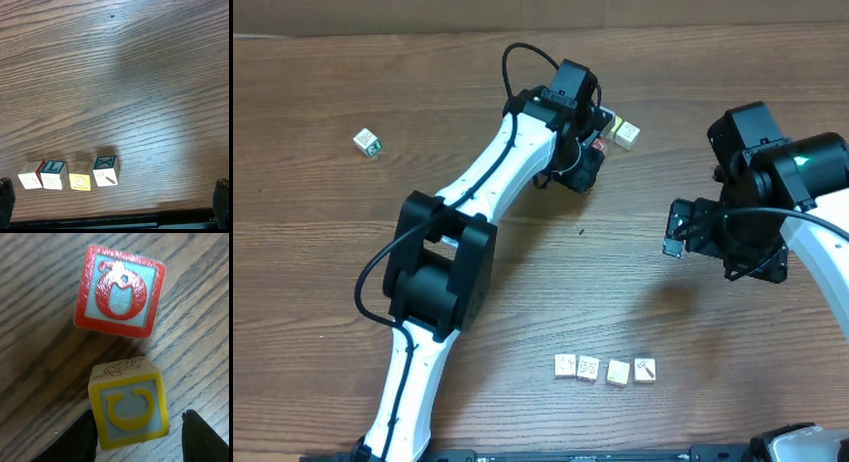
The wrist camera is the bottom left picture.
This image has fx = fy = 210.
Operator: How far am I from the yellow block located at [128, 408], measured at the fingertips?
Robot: 16 mm
